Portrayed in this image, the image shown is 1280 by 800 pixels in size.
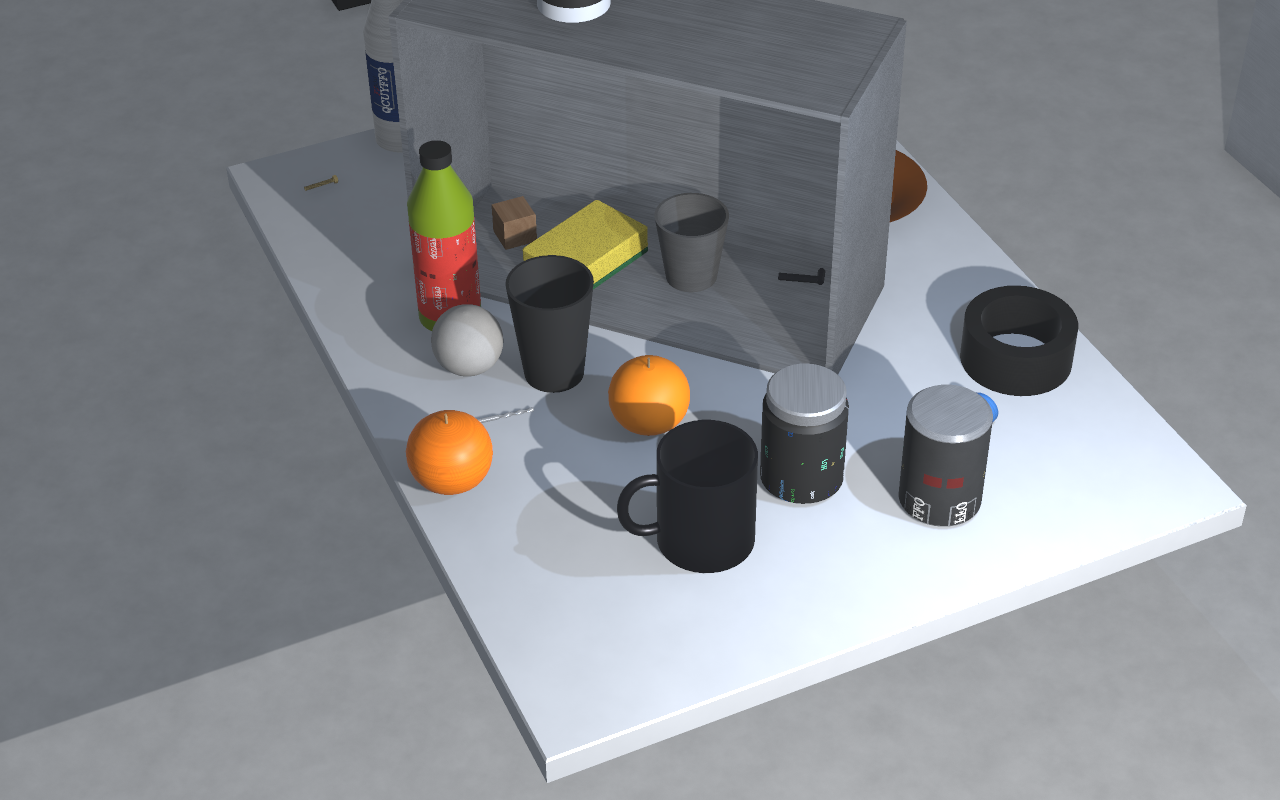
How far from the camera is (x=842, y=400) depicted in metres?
1.843

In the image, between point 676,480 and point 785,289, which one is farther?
point 785,289

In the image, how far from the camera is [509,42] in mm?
1906

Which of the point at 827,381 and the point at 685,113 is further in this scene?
the point at 685,113

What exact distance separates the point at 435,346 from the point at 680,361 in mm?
237

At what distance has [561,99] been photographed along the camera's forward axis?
7.026 ft

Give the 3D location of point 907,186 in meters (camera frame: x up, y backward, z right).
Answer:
(0.225, -2.238, 0.282)

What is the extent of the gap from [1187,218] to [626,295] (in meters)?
1.833

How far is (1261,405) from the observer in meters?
3.307

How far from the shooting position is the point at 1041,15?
4.153m

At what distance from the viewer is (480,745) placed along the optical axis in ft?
9.273

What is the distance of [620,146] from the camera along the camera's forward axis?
215.0 cm

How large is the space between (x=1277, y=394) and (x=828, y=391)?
169.5 centimetres

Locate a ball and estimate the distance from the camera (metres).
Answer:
(467, 340), 1.990 metres

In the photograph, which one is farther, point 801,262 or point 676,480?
point 801,262

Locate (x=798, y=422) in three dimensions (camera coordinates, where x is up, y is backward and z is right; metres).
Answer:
(-0.019, -1.835, 0.137)

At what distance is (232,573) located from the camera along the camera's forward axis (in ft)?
10.055

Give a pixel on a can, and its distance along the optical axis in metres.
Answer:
(945, 455), 1.818 metres

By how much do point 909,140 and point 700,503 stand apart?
7.146 ft
